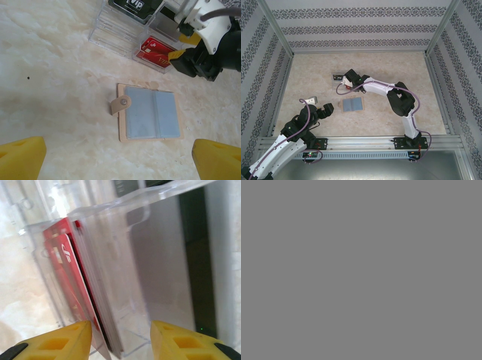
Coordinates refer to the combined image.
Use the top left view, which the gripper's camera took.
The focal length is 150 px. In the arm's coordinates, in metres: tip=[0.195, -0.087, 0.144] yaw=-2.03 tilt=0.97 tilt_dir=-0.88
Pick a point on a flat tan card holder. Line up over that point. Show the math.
Flat tan card holder: pixel (150, 112)
Spot straight below the gripper: (67, 148)
Error right in the image ~ 0.146 m
Error up in the image ~ 0.068 m
Image right, in the arm's axes = (cos(yaw), sin(yaw)) = (cos(-2.03), sin(-2.03)) = (-0.443, -0.896)
Image up, in the arm's axes = (-sin(yaw), cos(yaw)) = (0.896, -0.443)
Move = error right * image right + error up * image up = 0.146 * (-0.443, -0.896) + 0.068 * (0.896, -0.443) = (-0.004, -0.161) m
New position = tip + move = (0.195, -0.087) + (-0.004, -0.161) = (0.191, -0.248) m
Distance to move = sqrt((-0.004)**2 + (-0.161)**2) = 0.161 m
Lined up to begin with (within 0.02 m)? 0.161 >= 0.02, so no
